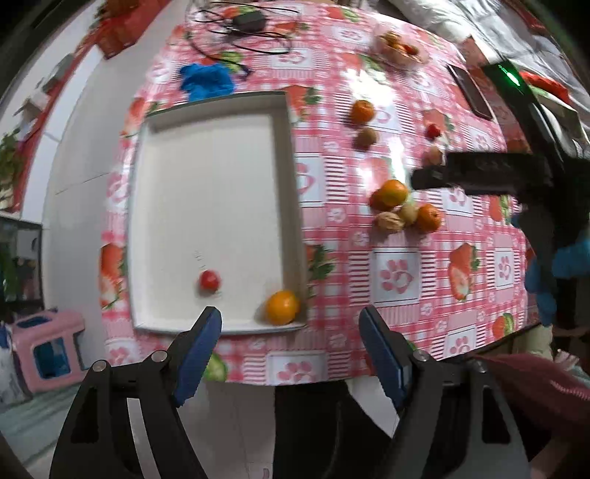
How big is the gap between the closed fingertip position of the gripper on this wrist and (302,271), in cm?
10.3

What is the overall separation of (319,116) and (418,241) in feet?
0.712

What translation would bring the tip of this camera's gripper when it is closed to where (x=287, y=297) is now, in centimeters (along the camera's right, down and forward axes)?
(-0.2, 1.3, 10.1)

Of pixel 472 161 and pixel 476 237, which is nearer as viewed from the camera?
pixel 472 161

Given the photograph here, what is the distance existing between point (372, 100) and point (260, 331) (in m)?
0.361

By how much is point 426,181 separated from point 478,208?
262 millimetres

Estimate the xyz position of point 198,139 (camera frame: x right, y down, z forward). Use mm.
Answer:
(-123, -152, 264)

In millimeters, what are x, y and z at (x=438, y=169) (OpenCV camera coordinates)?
(96, -53, 117)

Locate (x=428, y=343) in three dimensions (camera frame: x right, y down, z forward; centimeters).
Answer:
(19.1, 12.7, 25.2)

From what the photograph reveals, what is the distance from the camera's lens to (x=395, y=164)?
0.272 metres

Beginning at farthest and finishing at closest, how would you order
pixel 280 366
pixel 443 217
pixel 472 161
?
pixel 443 217 > pixel 280 366 > pixel 472 161

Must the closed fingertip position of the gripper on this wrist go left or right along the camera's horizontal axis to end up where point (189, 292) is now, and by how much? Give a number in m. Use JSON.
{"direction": "left", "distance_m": 0.118}

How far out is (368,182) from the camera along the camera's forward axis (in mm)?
268

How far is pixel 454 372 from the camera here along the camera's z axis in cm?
6.2

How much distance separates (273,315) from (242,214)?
0.118m

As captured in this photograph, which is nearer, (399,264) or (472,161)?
(472,161)

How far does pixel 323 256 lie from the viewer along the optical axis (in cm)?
25.8

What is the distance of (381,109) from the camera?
0.279m

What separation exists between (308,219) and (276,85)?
21.9 centimetres

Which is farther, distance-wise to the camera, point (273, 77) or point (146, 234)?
point (273, 77)

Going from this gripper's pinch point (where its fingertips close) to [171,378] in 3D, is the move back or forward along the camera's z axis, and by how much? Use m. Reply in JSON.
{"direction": "back", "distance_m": 0.067}

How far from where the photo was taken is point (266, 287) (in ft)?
0.826

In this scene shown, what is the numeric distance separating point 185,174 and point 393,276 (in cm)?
29.4

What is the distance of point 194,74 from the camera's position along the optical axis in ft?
0.832

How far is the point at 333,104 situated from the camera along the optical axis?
27.7 cm

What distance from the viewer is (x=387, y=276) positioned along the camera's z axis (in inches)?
10.21

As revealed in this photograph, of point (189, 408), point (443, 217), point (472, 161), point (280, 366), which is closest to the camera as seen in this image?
point (472, 161)
